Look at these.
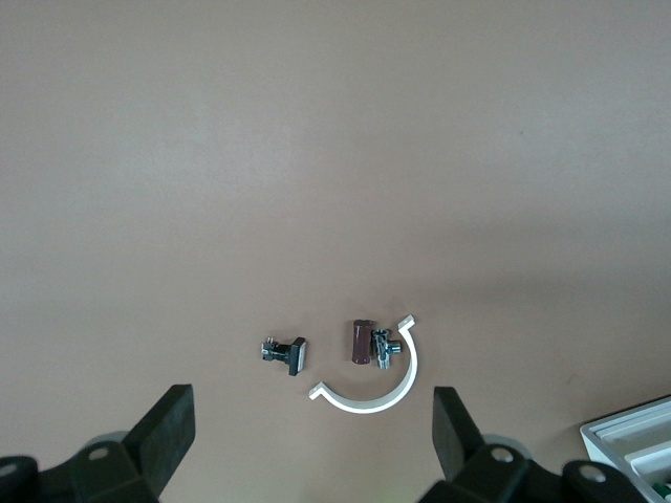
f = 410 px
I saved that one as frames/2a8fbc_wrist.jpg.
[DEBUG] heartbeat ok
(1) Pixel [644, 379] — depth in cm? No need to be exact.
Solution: 63 centimeters
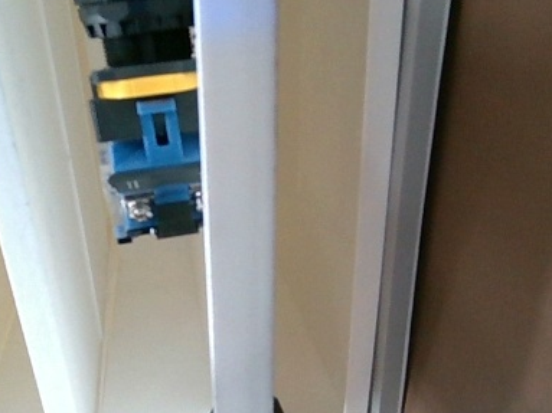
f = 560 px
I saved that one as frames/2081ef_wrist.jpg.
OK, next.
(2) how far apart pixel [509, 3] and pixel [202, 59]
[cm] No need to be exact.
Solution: 12 centimeters
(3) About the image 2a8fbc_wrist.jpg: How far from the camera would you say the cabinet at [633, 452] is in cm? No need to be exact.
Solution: 62 centimeters
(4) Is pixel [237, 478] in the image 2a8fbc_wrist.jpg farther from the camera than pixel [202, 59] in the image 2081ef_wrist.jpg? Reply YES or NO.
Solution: YES
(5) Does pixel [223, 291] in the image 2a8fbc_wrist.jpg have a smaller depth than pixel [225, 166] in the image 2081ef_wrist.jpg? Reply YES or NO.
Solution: NO
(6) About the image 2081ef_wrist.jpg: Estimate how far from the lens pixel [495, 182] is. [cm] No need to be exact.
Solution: 18 centimeters
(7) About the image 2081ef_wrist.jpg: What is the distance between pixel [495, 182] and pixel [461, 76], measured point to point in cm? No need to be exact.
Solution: 4 centimeters
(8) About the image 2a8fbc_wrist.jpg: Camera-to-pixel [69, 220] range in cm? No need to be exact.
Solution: 61 centimeters
